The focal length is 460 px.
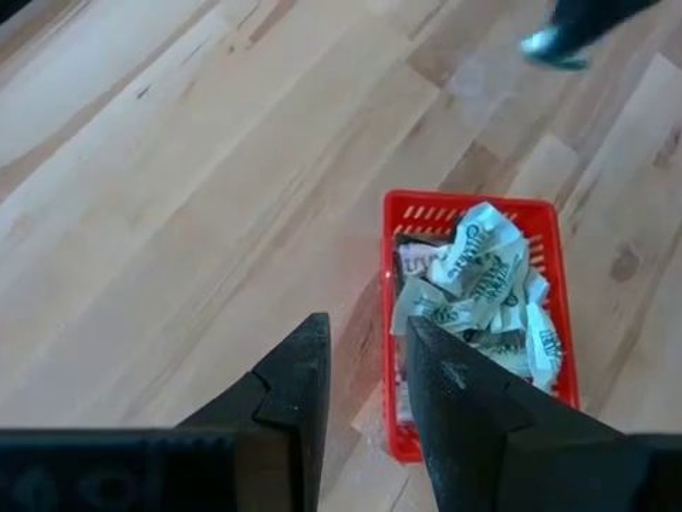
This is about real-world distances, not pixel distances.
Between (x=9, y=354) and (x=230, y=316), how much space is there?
13.4 centimetres

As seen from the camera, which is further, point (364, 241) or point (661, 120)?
point (661, 120)

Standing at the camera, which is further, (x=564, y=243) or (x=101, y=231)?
(x=564, y=243)

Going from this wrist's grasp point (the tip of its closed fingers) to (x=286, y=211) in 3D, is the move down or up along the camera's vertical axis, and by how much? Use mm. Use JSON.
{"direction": "up", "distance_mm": 52}

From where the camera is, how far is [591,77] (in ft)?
1.318

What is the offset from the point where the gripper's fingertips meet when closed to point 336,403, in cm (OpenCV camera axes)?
(-1.1, 7.5, 18.8)

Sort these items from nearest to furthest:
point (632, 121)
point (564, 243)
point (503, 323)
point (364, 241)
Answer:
point (503, 323)
point (364, 241)
point (564, 243)
point (632, 121)

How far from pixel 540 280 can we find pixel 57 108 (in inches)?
13.46

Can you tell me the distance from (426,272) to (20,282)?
25.5 centimetres

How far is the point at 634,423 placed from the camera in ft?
1.078

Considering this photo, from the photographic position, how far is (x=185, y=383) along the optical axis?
0.285 meters

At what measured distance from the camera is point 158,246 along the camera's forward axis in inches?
11.93

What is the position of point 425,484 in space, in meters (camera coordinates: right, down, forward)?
(0.054, 0.147, 0.294)

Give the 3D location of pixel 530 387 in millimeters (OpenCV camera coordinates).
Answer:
(29, 20, 71)

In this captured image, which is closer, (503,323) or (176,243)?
(503,323)

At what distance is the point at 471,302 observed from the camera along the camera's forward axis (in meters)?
0.280

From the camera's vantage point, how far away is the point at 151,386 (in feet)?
0.923

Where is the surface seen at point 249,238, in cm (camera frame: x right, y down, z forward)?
(-6.3, -1.2, 31.5)

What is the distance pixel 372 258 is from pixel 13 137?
0.258 m

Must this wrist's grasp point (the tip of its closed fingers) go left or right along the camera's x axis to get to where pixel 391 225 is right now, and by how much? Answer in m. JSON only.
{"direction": "right", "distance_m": 0.022}

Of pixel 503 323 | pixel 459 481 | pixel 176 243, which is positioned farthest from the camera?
pixel 176 243

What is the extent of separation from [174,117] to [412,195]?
180mm

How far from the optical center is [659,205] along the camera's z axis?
38.0 cm

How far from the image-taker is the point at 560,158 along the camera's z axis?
37.5 centimetres

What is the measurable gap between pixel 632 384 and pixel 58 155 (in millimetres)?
437

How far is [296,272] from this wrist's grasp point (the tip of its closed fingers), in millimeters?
209

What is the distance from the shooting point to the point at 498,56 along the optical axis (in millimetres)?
390
